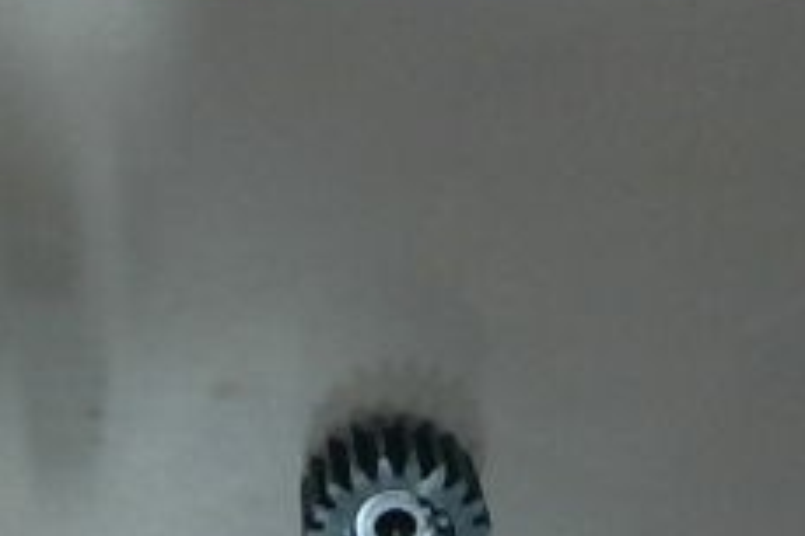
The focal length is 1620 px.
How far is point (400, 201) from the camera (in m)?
0.19
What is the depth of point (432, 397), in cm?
19.7
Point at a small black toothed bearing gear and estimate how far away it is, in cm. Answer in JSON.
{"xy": [393, 495], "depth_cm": 19.7}
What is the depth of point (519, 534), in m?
0.20
